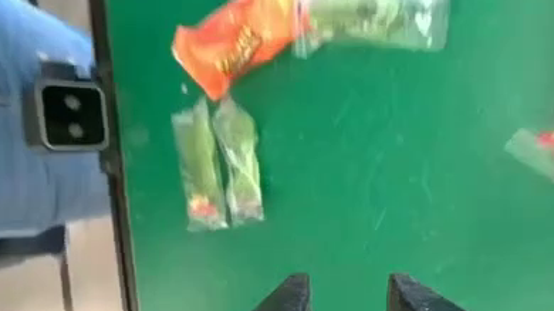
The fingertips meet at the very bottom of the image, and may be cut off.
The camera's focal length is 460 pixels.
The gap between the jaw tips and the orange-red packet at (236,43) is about 18 cm.
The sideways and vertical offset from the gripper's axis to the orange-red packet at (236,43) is 5 cm to the left and 6 cm up.
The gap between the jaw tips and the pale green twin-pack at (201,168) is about 19 cm.
